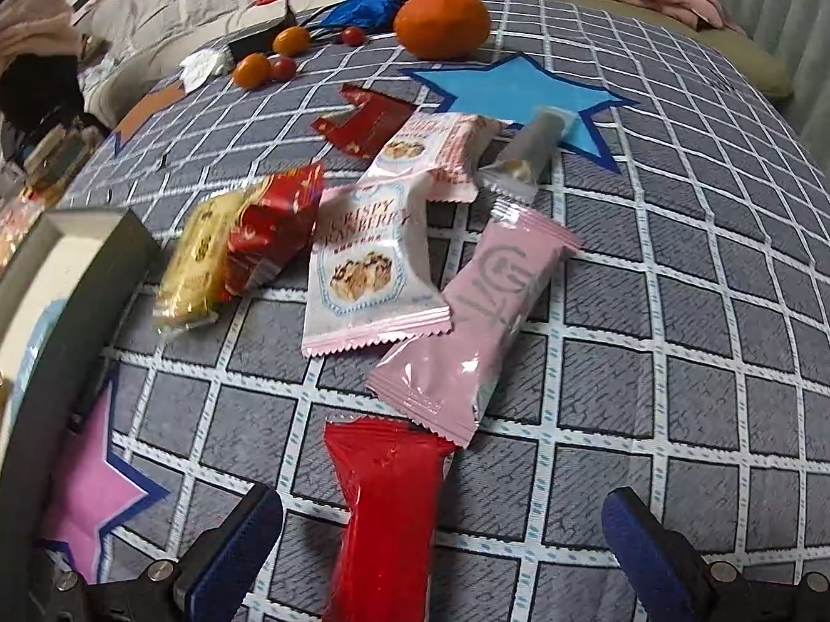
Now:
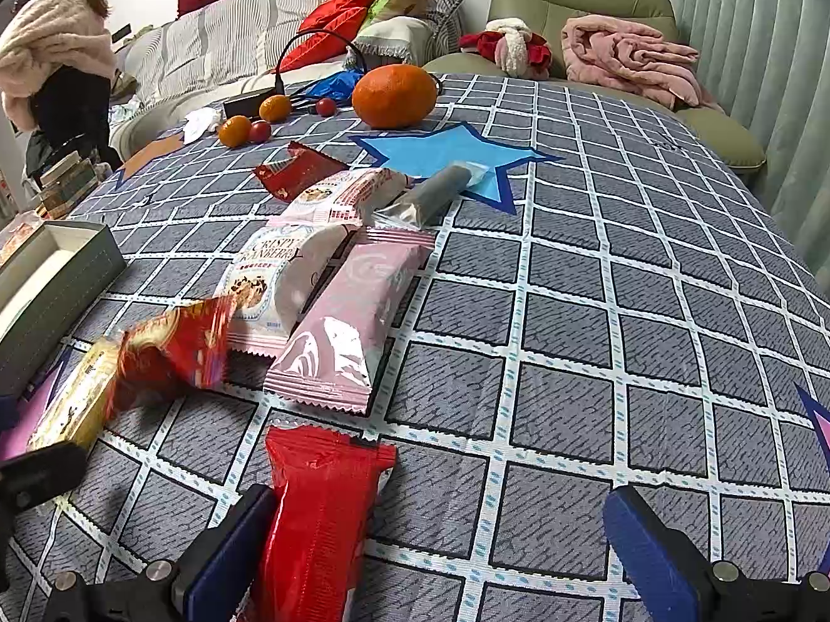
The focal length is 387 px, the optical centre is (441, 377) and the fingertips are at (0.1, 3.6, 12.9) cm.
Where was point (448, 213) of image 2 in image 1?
[553, 168]
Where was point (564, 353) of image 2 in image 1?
[697, 345]
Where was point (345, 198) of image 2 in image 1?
[449, 156]
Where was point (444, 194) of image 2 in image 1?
[544, 147]
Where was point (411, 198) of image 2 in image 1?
[518, 153]
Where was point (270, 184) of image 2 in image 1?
[335, 138]
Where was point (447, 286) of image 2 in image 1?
[583, 267]
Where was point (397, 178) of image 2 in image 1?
[490, 125]
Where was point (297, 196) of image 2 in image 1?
[377, 152]
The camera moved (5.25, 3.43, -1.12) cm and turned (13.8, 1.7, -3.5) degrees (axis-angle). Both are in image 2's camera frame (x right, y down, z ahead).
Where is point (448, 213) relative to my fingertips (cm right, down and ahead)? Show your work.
Match in image 1: (553, 168)
Lens distortion: too large to triangulate
Depth ≈ 20.2 cm
Right of the camera ≈ 0.4 cm
Down from the camera ≈ -9.2 cm
From the fingertips = (right, down, depth) − fingertips = (0.4, -9.2, 20.2) − (0.1, 3.6, 12.9) = (0.3, -12.8, 7.3) cm
Between the fingers? no
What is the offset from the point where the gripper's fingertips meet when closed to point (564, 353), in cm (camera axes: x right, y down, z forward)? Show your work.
Match in image 1: (697, 345)
Lens distortion: too large to triangulate
Depth ≈ 14.5 cm
Right of the camera ≈ 4.8 cm
Down from the camera ≈ -0.9 cm
From the fingertips = (right, down, depth) − fingertips = (4.8, -0.9, 14.5) − (0.1, 3.6, 12.9) = (4.7, -4.5, 1.6) cm
Between the fingers? no
